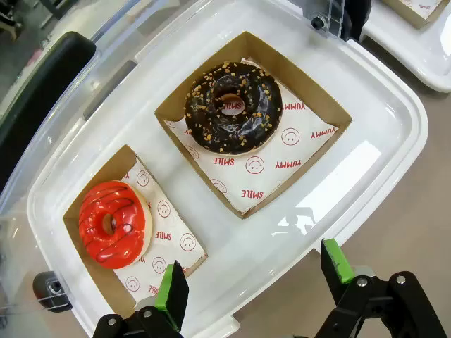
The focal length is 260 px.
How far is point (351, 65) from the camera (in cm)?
22.3
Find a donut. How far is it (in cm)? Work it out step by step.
Location: (221, 133)
Edges: (184, 108), (282, 108)
Apparent size = 282 − 184 = 98 px
True size ≈ 9.2 cm
Distance = focal length × true size / apparent size = 260 × 9.2 / 98 = 24.4 cm
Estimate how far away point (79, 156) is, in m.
0.297
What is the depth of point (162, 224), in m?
0.259
